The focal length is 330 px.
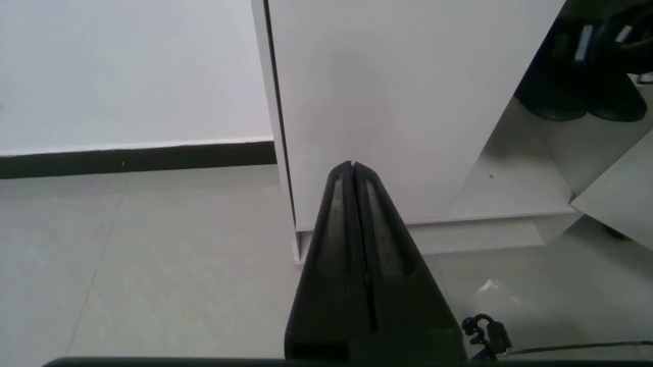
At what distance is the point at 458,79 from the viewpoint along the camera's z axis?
34.7 centimetres

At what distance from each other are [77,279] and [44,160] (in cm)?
29.9

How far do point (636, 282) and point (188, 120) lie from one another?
3.284 ft

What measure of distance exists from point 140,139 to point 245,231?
31.3 cm

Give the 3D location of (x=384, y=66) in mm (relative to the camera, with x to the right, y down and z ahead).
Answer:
(62, -122, 330)

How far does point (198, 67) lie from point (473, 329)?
2.305 feet

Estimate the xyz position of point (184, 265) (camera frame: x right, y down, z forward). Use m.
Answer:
(-0.281, 0.157, 0.674)

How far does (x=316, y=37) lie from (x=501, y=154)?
1.677 ft

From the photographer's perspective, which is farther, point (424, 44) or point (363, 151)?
point (363, 151)

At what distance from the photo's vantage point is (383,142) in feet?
1.35

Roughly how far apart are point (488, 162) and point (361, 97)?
0.41 metres

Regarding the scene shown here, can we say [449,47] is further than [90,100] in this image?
No

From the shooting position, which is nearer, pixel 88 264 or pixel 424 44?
pixel 424 44

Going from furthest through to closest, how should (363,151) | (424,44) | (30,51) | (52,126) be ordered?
(52,126)
(30,51)
(363,151)
(424,44)

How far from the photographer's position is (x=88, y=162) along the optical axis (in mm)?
759

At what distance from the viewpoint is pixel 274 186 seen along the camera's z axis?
0.78 metres

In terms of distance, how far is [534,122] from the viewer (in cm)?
68.1

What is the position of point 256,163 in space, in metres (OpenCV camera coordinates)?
(-0.159, -0.060, 0.803)

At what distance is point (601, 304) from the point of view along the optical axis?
2.130 feet

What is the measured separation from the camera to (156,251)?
2.264 feet

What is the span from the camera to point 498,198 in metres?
0.60

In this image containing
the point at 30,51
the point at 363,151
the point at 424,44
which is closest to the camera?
the point at 424,44

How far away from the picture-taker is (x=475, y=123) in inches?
15.75
